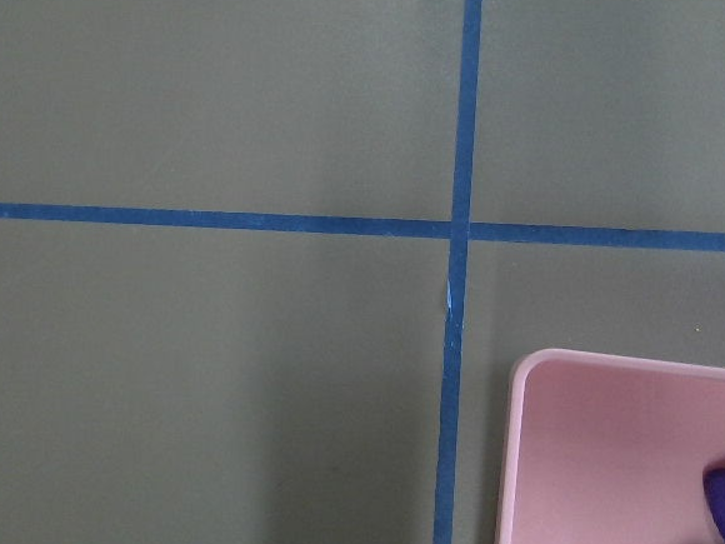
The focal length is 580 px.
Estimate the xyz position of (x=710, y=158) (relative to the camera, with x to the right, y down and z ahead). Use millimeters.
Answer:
(190, -62, 313)

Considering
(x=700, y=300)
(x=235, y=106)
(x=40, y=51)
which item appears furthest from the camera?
(x=40, y=51)

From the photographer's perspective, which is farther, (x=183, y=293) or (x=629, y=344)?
(x=183, y=293)

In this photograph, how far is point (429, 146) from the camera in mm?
336

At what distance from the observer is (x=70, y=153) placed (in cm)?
37.1

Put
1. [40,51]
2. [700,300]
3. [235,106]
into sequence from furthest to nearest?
[40,51], [235,106], [700,300]

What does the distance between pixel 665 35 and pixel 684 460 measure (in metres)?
0.232

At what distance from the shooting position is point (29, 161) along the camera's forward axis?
375mm

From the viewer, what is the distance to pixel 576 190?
32.2 cm

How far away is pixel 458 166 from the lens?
33.3 centimetres

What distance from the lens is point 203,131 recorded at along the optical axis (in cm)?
35.8

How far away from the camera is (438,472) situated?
1.067 feet

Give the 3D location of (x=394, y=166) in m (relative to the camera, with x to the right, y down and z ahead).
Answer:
(0.019, -0.062, 0.338)

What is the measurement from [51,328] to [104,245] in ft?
0.202

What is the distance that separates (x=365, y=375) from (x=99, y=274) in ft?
0.586

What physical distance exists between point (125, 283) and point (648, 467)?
0.317 m

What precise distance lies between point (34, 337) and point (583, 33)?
1.245 ft

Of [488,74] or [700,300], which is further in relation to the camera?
[488,74]

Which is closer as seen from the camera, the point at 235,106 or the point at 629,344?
the point at 629,344

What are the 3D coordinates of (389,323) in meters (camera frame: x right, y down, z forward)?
(0.015, 0.030, 0.334)

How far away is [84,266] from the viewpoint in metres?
0.364

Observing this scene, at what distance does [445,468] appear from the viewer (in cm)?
32.5

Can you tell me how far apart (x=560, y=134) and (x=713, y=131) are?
0.264ft
